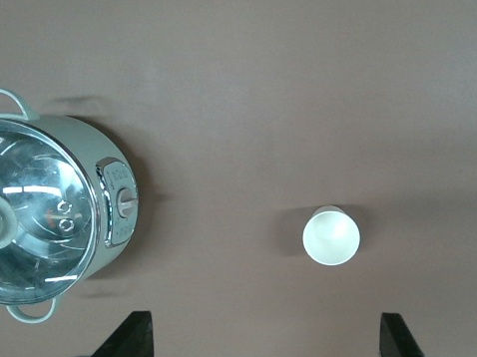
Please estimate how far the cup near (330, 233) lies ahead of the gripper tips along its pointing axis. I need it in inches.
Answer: Roughly 13.9in.
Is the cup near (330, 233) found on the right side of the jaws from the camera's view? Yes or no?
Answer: yes
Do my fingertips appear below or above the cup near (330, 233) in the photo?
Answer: Below.
